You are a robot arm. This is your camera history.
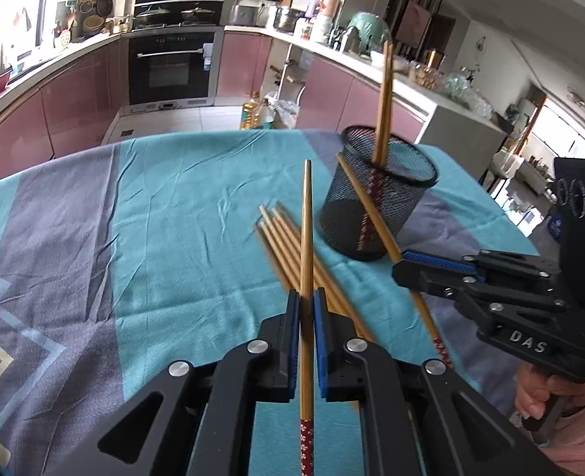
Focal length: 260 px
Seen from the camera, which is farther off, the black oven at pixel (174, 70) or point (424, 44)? Point (424, 44), I'd say.
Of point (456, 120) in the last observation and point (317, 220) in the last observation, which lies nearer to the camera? It looks like point (317, 220) in the last observation is nearer.
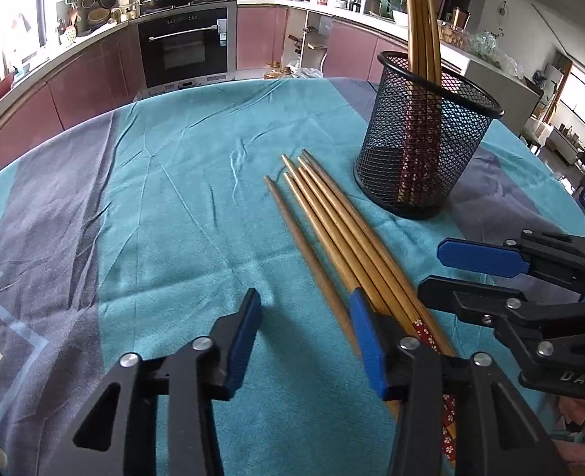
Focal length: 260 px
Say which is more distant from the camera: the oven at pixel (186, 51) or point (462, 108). My answer is the oven at pixel (186, 51).
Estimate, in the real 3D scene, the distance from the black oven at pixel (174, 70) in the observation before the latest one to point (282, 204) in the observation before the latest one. About 2098 millimeters apart.
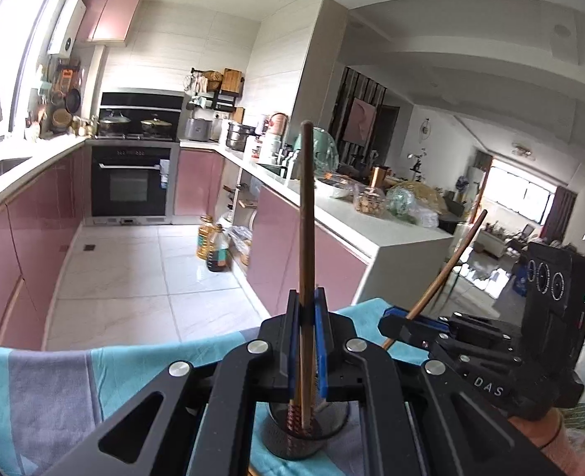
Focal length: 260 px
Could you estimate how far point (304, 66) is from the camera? I'd estimate 1439 millimeters.
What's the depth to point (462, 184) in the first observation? Looks like 383 millimeters.
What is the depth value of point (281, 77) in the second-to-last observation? About 1377 millimeters.
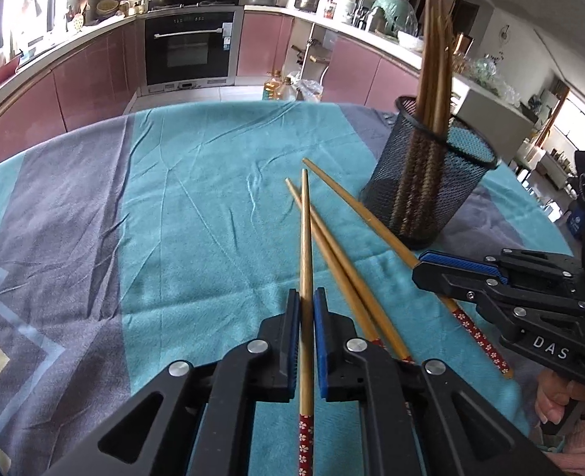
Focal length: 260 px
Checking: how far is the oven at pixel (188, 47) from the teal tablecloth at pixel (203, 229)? ~2123 millimeters
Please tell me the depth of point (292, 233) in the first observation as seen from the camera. 224 millimeters or so.
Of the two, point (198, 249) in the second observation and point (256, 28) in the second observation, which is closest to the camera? Point (198, 249) in the second observation is closest.
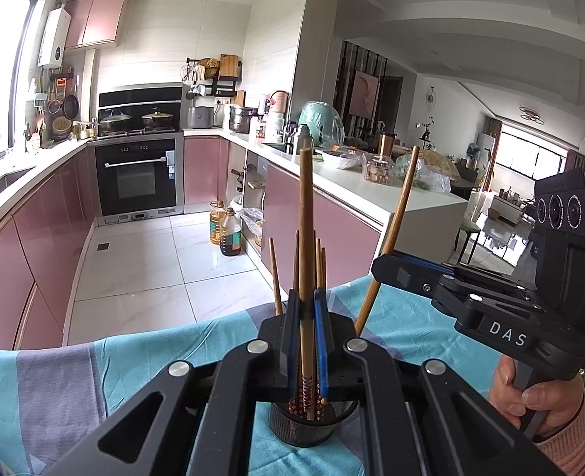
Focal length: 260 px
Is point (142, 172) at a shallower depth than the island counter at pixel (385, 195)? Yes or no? no
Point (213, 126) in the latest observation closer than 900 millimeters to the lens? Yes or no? no
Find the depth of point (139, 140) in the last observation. Maybe 1676 millimeters.
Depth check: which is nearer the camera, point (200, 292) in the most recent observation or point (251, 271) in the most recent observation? Looks like point (200, 292) in the most recent observation.
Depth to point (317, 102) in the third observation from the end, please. It's roughly 1620 millimeters from the lens.
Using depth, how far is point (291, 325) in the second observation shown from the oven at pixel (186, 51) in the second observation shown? Estimated: 2218 millimeters.
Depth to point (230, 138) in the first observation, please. Approximately 297 millimeters.
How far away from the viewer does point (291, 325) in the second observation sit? Close to 117 millimeters.
